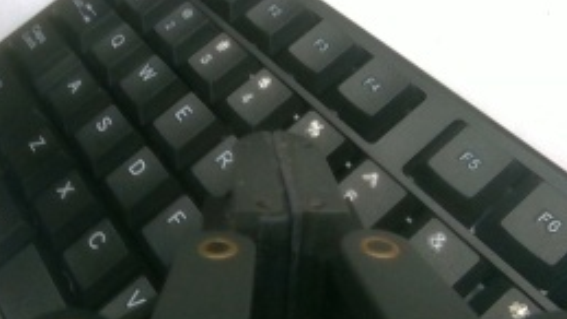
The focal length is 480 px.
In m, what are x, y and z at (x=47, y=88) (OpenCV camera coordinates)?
(-0.073, -0.022, 0.140)

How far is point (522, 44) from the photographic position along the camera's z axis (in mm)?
149

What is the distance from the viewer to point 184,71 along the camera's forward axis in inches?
5.32

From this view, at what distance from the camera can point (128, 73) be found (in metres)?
0.136

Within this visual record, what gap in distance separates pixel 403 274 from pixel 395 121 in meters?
0.063

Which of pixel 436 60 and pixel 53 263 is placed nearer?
pixel 53 263

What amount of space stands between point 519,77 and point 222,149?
89 millimetres

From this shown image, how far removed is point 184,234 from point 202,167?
18 mm

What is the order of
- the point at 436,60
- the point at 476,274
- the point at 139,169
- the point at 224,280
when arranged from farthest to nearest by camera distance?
the point at 436,60 → the point at 139,169 → the point at 476,274 → the point at 224,280

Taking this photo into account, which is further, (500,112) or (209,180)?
(500,112)

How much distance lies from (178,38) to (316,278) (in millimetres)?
89

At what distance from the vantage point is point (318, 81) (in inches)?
4.96

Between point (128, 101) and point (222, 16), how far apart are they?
0.130ft

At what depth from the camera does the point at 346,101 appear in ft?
0.397

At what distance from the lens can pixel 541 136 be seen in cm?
13.6

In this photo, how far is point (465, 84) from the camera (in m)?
0.146

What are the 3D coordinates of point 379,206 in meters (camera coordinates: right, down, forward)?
(0.021, 0.010, 0.109)

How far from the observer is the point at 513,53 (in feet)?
0.486

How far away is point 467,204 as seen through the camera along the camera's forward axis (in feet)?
0.351

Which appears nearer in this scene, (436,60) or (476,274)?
(476,274)

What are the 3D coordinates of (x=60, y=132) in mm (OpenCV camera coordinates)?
(-67, -8, 135)

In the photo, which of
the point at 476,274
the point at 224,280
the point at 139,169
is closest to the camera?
the point at 224,280

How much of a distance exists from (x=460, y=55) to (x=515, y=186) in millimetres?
56
